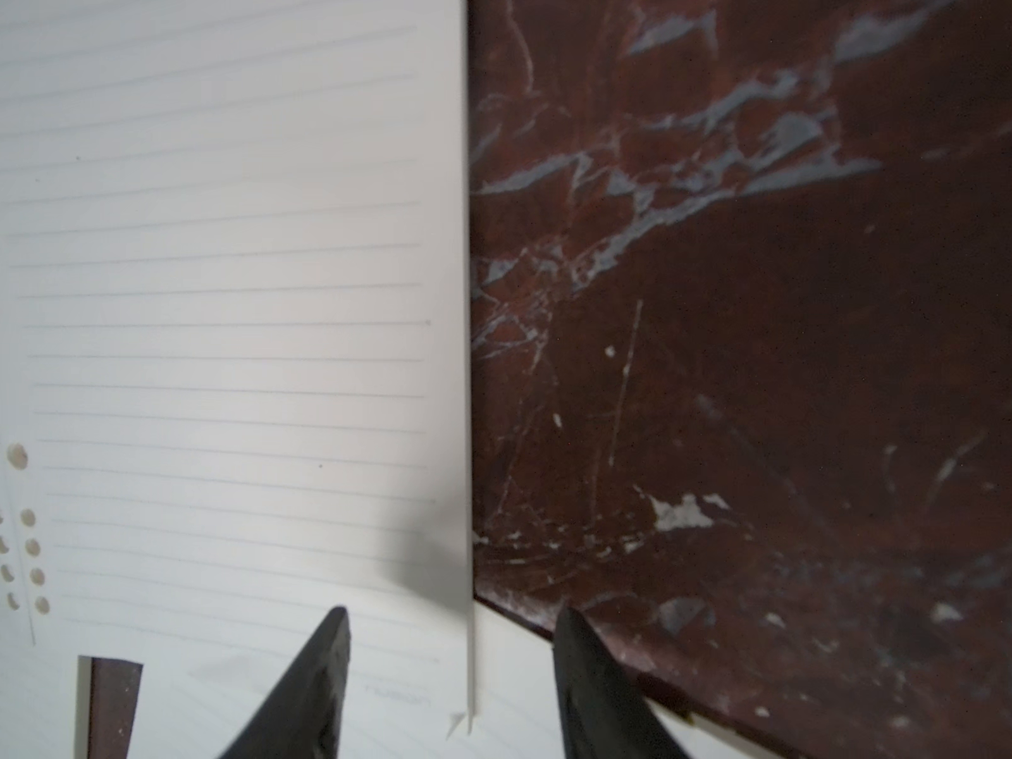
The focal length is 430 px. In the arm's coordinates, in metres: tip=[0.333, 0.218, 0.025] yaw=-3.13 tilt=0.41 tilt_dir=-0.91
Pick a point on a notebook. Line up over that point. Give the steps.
Notebook: at (162, 286)
Going straight down, the gripper lands at: (467, 590)
Gap right in the picture ≈ -0.084 m
Gap up in the picture ≈ 0.071 m
Picture right, in the arm's axes = (cos(yaw), sin(yaw)) = (cos(-3.13), sin(-3.13)) = (-1.000, -0.012)
Picture up, in the arm's axes = (-sin(yaw), cos(yaw)) = (0.012, -1.000)
Move = gap right · picture right + gap up · picture up = -0.084 · (-1.000, -0.012) + 0.071 · (0.012, -1.000) = (0.085, -0.070) m
Goal = tip + move = (0.333, 0.218) + (0.085, -0.070) = (0.418, 0.148) m
Distance to move = √(0.085² + (-0.070)²) = 0.110 m
Lined up before the move (within 0.02 m)? 0.110 ≥ 0.02, so no
